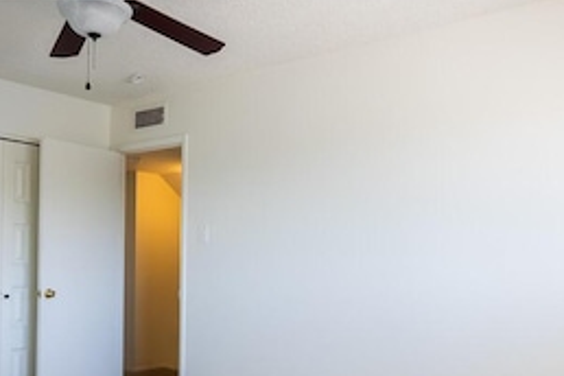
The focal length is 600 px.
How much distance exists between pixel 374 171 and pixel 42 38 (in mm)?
2145

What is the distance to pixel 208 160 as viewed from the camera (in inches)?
175

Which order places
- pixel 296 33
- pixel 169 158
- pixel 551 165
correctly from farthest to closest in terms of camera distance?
pixel 169 158 → pixel 296 33 → pixel 551 165

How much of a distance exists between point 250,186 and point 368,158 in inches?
36.4

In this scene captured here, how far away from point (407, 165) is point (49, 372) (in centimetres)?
300

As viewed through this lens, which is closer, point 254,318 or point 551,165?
point 551,165

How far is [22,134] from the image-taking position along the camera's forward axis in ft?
15.2

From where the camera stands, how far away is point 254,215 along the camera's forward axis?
4148mm

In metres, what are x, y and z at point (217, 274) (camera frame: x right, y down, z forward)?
(-0.48, 0.64, 4.30)

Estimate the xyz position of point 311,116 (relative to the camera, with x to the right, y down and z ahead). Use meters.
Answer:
(0.18, -0.44, 3.96)

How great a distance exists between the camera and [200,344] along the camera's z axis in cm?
432

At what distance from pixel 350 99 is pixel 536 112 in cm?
110

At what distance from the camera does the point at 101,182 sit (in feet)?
16.1

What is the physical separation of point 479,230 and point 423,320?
23.3 inches

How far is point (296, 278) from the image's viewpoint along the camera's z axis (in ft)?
12.8

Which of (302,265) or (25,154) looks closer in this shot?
(302,265)

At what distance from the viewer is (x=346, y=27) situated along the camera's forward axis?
3556 millimetres

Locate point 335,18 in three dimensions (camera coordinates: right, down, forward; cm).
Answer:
(29, -92, 344)

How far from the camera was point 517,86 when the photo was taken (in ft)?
10.6

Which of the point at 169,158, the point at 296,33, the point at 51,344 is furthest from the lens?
the point at 169,158

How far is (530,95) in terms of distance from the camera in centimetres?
318

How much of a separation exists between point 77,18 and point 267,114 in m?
1.91

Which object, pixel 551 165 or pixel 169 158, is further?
pixel 169 158
